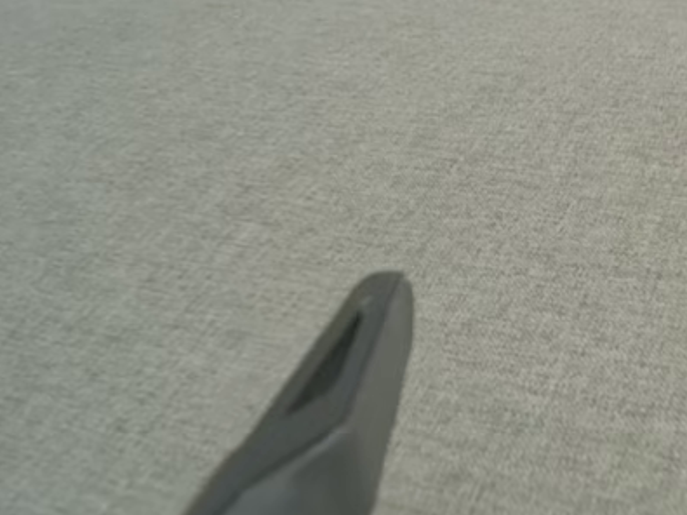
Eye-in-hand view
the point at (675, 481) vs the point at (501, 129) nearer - the point at (675, 481)
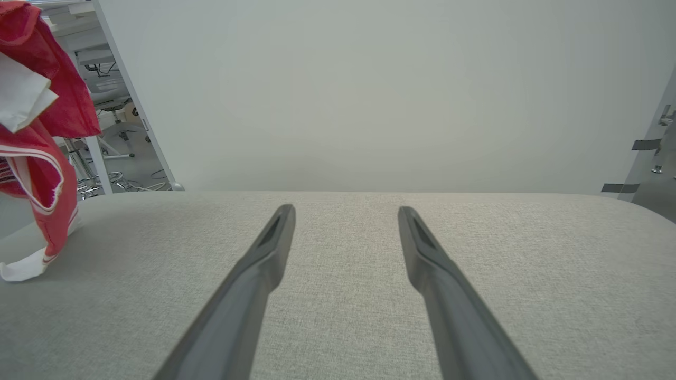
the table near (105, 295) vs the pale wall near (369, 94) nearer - the table
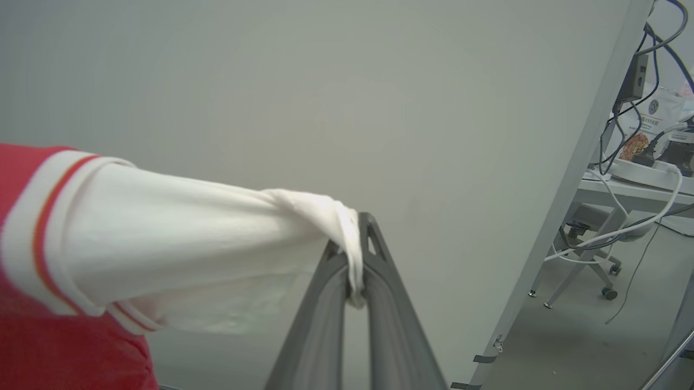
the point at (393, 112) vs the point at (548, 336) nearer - the point at (393, 112)
